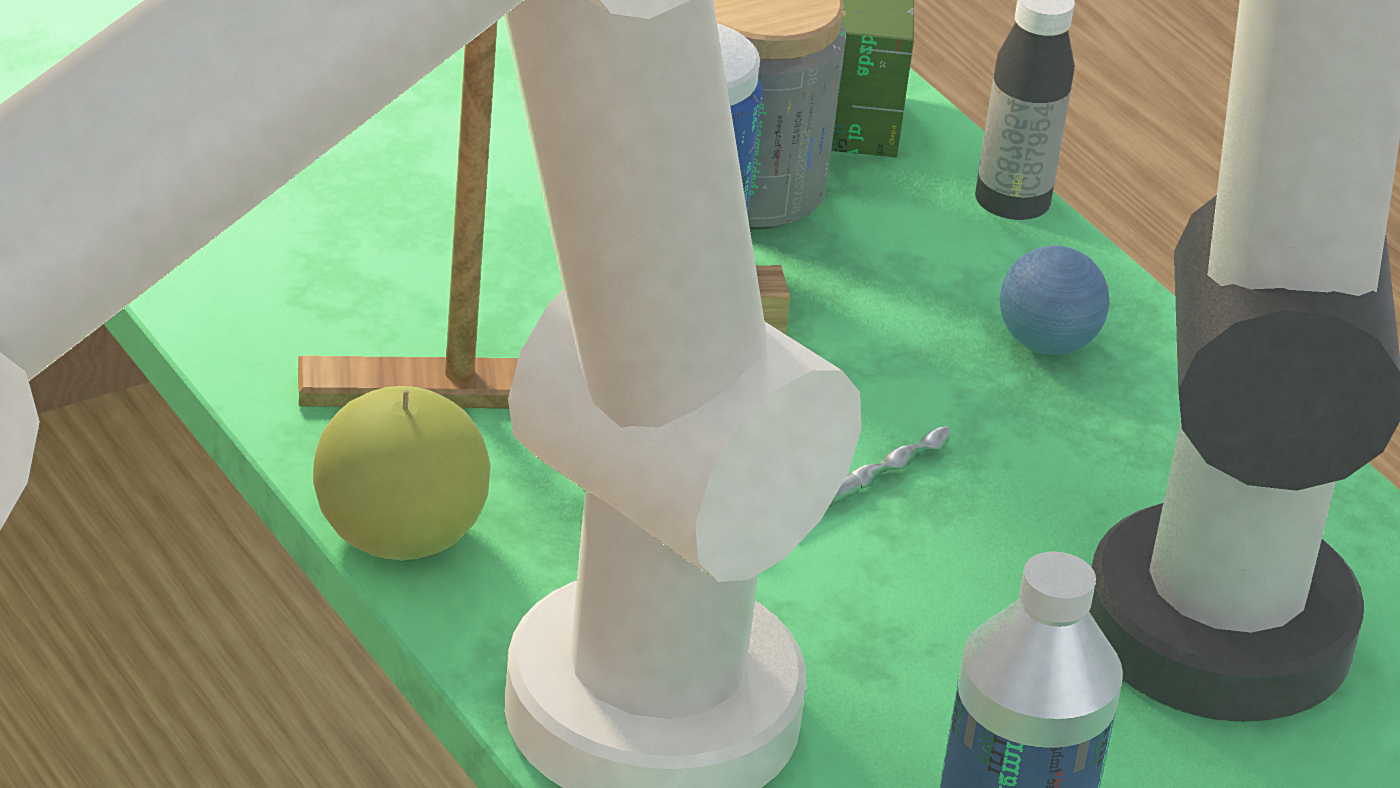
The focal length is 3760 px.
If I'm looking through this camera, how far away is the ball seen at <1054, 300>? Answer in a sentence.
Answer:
It's about 1.92m away.
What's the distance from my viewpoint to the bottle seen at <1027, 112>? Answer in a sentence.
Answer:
It's about 2.01m away.
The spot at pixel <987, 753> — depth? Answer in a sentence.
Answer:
I'd say 1.58m.
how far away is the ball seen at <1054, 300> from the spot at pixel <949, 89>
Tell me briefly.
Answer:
Best guess: 1.61m.
